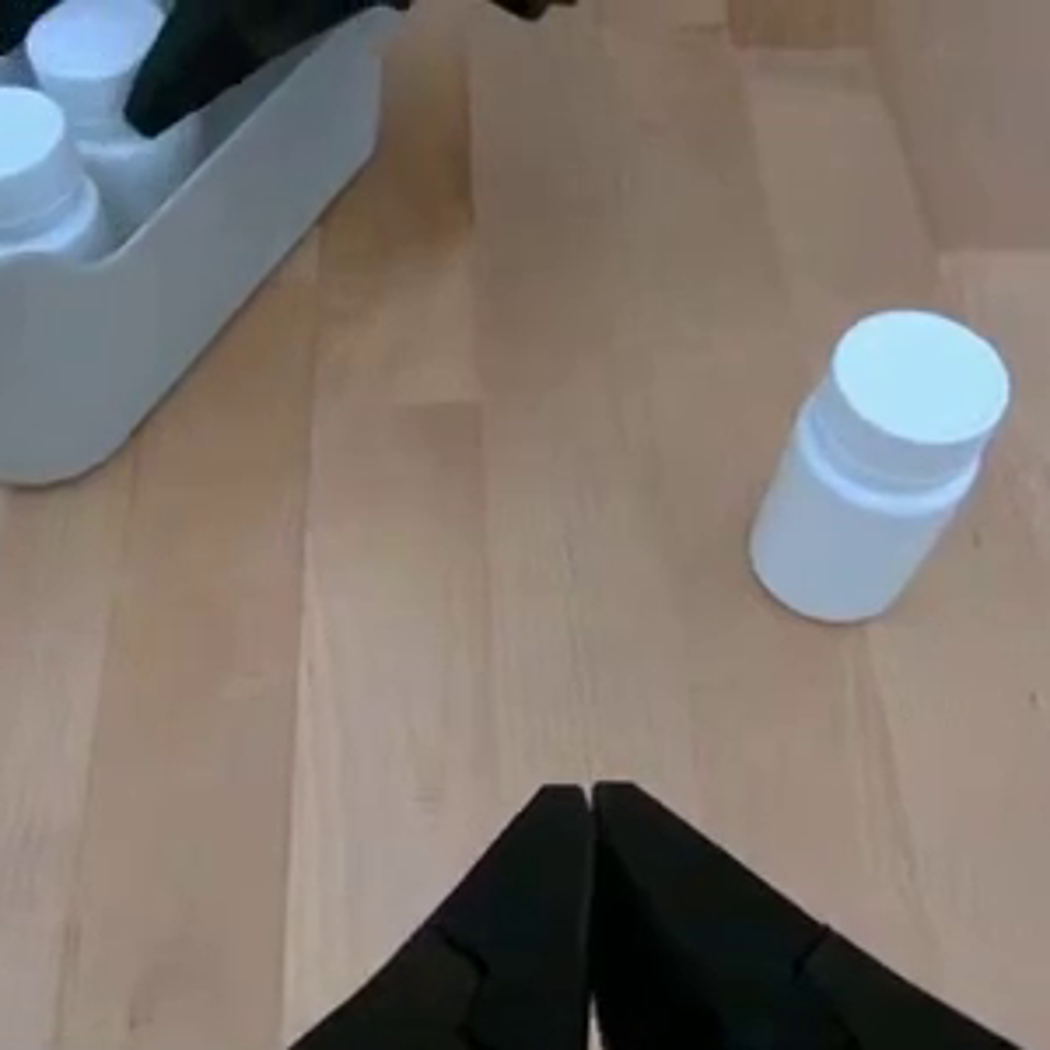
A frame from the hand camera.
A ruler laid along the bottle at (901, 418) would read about 7.5 cm.
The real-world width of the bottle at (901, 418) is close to 3.7 cm.
